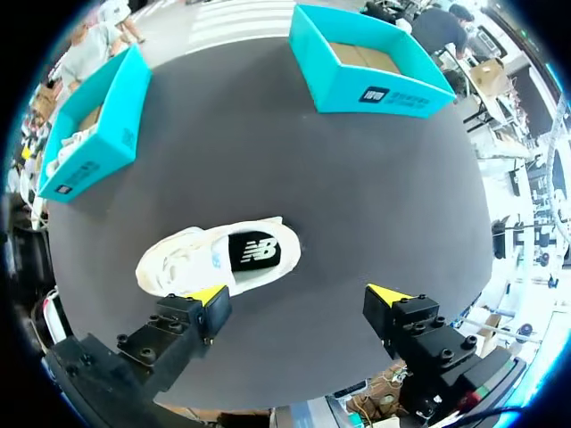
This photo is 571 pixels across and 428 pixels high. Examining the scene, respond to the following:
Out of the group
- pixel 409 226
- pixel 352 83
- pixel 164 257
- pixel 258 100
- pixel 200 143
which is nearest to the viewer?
pixel 164 257

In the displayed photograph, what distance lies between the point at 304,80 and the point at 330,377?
68.8 cm

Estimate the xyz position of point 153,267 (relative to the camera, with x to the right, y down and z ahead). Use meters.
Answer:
(-0.212, 0.070, 0.208)

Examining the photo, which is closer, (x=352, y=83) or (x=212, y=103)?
(x=352, y=83)

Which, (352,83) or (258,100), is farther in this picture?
(258,100)

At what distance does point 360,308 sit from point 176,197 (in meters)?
0.416

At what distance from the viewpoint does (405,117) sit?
0.391m

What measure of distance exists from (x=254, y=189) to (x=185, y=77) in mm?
368

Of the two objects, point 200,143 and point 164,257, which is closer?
point 164,257

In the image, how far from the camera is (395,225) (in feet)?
1.177

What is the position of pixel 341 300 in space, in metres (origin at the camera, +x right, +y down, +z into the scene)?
(0.083, 0.154, 0.329)

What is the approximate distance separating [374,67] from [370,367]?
82.0cm

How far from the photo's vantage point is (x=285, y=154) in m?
0.330

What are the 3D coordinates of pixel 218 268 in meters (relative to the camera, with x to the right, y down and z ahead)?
(-0.094, 0.058, 0.201)

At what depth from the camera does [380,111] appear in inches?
14.39

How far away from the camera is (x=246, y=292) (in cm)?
30.2

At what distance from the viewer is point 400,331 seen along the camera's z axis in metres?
0.063

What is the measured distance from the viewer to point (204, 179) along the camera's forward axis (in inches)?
11.93

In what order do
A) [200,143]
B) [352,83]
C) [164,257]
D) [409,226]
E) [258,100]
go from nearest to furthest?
[164,257] → [352,83] → [200,143] → [258,100] → [409,226]

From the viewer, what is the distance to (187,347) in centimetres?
5.5

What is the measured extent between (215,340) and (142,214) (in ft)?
0.934

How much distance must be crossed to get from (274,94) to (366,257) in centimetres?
38.5

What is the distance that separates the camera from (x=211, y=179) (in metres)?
0.305
